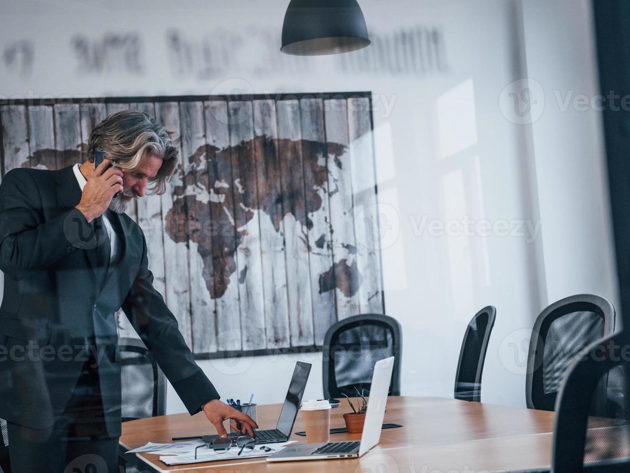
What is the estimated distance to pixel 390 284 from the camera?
3.25m

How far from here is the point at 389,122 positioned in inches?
127

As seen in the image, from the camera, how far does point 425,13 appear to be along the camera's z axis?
3.25m

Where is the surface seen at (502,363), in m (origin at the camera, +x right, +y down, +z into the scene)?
(0.94, 0.64, 3.45)

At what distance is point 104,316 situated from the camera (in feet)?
7.00

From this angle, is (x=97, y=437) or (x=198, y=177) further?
(x=198, y=177)

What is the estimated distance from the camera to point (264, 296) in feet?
10.1

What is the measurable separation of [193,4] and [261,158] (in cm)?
74

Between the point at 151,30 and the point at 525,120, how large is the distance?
1940 mm

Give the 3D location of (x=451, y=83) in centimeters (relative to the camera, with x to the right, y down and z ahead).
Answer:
(65, -73, 330)

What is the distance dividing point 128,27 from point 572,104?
2.18m

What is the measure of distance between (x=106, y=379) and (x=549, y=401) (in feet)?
5.73

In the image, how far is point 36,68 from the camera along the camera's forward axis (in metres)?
2.72

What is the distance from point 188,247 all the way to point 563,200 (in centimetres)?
179

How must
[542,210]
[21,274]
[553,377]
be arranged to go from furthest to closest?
[542,210] > [553,377] > [21,274]

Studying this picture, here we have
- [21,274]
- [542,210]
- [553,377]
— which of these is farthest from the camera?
[542,210]

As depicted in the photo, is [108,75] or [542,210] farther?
[542,210]

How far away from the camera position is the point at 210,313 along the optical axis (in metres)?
3.10

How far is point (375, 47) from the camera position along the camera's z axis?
10.6 ft

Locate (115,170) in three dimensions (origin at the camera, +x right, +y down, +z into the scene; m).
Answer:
(-0.61, -0.20, 2.06)

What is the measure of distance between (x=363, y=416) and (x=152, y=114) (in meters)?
1.66

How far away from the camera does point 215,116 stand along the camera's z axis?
10.2 feet

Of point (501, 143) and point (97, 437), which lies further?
point (501, 143)
